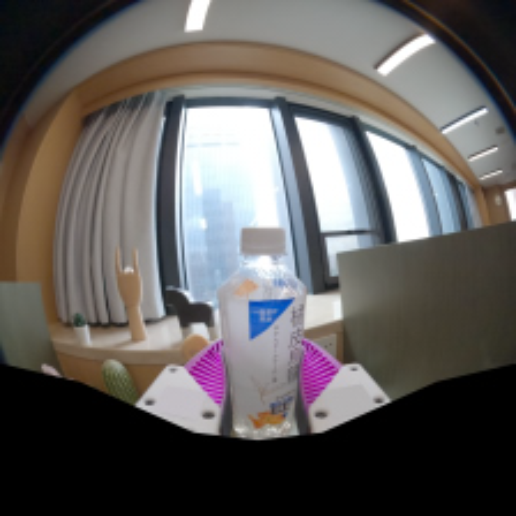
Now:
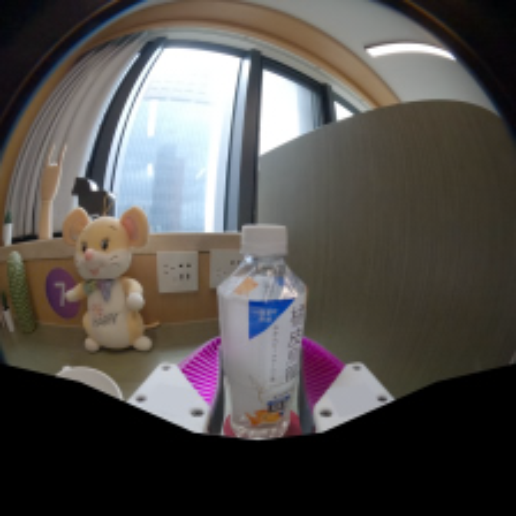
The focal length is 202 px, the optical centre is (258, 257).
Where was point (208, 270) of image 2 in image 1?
hidden
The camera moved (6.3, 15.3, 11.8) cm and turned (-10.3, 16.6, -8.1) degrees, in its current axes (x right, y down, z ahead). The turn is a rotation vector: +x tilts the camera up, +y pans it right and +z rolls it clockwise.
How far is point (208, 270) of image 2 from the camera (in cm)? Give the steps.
Same point in image 1: hidden, so can't triangulate
Estimated depth ~ 43.4 cm
